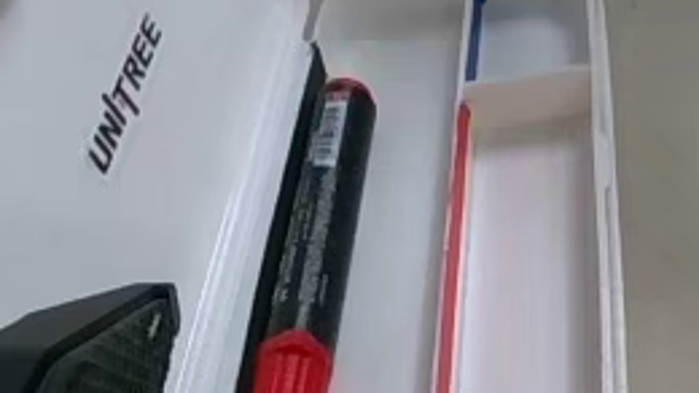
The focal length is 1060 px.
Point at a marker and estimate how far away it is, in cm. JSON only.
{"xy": [294, 356], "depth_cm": 23.3}
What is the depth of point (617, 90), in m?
0.285
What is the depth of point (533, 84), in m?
0.276
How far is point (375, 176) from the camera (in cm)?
28.7
